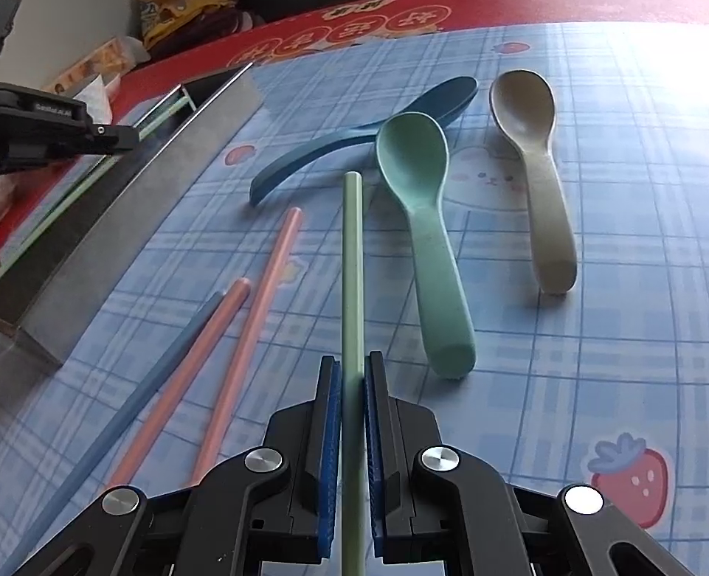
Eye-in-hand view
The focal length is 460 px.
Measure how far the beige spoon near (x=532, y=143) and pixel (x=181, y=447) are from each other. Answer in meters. 0.200
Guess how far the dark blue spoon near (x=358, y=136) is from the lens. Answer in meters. 0.240
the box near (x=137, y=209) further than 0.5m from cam no
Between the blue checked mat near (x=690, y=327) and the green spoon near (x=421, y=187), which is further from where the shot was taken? green spoon
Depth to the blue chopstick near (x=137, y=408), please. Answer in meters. 0.182
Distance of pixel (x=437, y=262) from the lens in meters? 0.158
